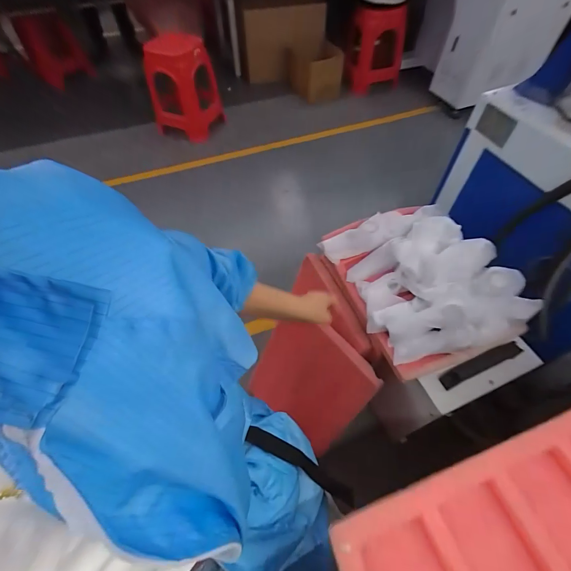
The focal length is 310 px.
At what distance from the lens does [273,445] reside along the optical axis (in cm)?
42.1

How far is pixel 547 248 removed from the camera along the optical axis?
2.443 ft

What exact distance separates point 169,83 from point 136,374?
221.6 centimetres

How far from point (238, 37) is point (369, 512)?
2606 mm

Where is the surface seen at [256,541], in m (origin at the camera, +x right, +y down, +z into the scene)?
(-0.034, 0.298, 0.365)

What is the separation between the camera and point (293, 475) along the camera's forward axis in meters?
0.41

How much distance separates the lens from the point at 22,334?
0.13m

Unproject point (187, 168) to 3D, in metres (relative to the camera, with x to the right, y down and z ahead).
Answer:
(-0.626, -0.751, 2.009)

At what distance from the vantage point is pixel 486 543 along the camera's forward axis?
281 millimetres

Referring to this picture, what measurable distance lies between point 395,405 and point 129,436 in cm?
81.1

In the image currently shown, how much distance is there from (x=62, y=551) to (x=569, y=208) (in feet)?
3.07

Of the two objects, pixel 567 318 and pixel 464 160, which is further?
pixel 464 160

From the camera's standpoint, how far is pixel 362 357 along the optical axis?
79.2cm

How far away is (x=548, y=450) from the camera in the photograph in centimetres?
31.9

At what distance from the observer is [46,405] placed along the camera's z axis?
0.409 ft

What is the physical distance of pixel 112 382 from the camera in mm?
163

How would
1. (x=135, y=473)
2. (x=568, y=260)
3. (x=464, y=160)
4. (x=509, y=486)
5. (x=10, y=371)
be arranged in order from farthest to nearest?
(x=464, y=160) > (x=568, y=260) > (x=509, y=486) > (x=135, y=473) > (x=10, y=371)

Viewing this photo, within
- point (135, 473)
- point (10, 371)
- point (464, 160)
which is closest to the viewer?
point (10, 371)

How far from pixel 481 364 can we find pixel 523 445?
433 mm

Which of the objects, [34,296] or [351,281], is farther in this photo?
[351,281]

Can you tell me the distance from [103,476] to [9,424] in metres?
0.06

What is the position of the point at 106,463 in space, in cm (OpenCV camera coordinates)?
(-9.1, 9.0, 15.9)

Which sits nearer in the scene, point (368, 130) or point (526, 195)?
point (526, 195)
